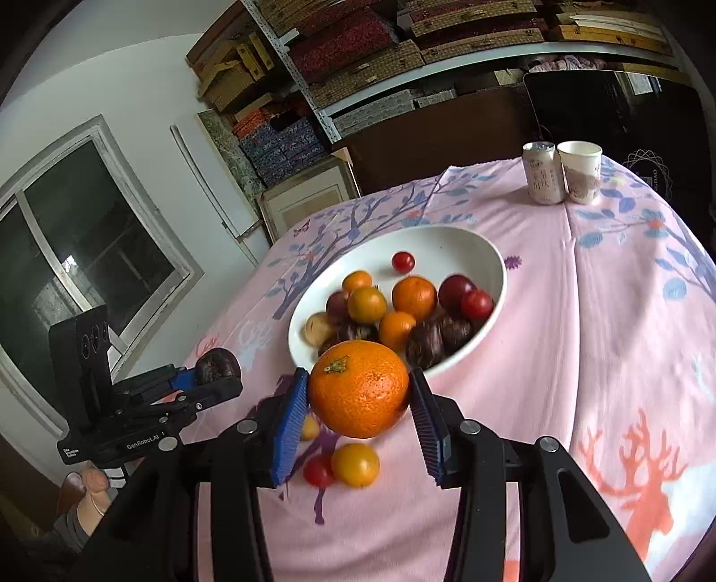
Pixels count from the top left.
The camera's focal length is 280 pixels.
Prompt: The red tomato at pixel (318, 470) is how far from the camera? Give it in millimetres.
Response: 189 mm

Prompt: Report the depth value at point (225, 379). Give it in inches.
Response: 7.4 in

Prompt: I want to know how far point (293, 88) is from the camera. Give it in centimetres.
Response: 133.7 cm

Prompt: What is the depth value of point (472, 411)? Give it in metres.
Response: 0.192 m

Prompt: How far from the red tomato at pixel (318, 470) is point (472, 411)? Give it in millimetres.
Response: 131 mm

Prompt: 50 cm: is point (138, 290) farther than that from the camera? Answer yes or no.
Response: Yes

